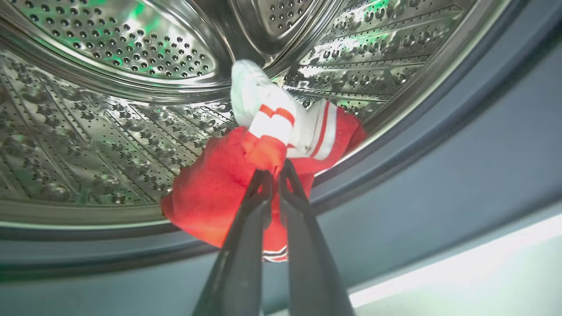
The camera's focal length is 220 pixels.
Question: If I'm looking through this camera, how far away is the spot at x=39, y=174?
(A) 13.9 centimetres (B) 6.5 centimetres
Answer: (A)

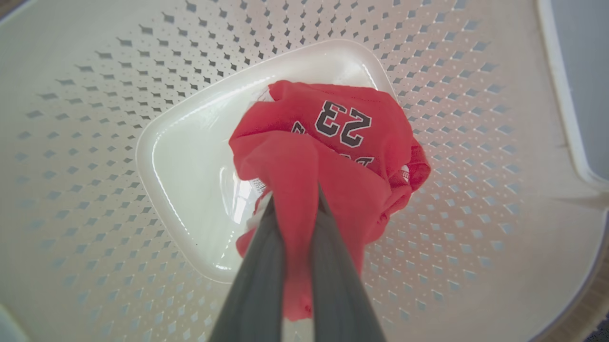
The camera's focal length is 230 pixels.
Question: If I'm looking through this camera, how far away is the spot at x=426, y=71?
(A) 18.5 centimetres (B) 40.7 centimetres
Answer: (A)

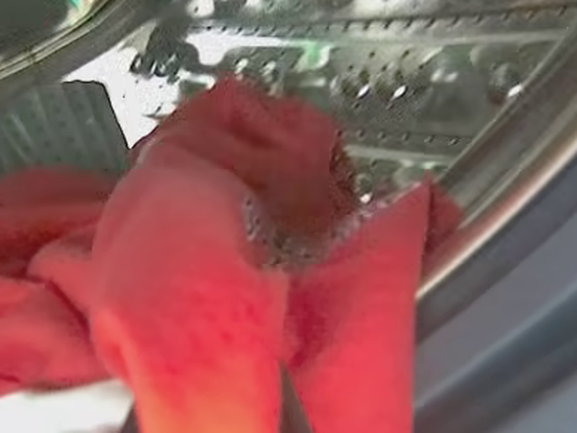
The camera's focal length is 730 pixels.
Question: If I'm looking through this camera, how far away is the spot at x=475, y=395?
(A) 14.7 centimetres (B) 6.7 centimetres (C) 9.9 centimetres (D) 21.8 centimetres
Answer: (A)

